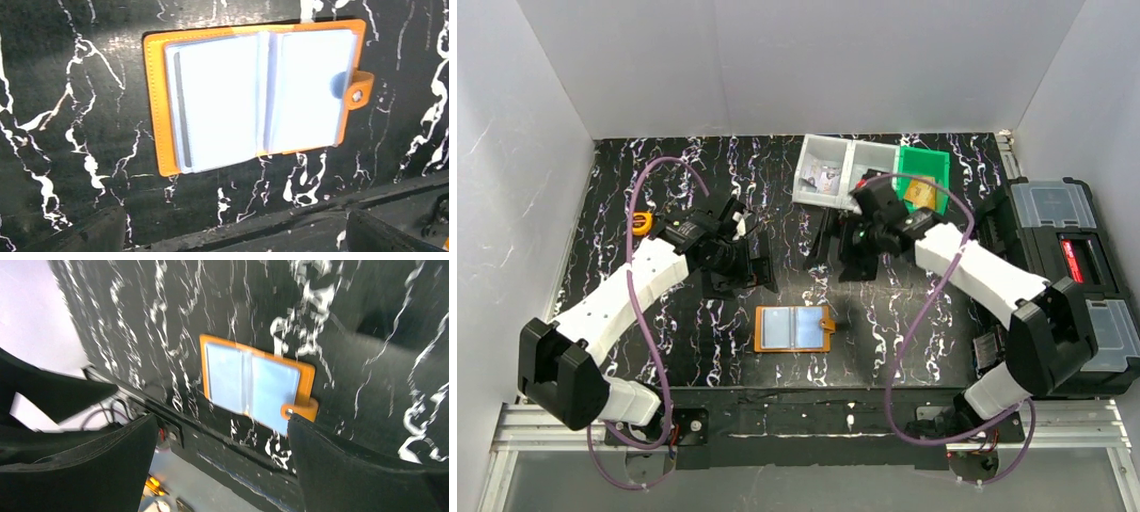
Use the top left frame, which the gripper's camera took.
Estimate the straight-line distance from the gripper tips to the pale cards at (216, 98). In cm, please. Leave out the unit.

12.8

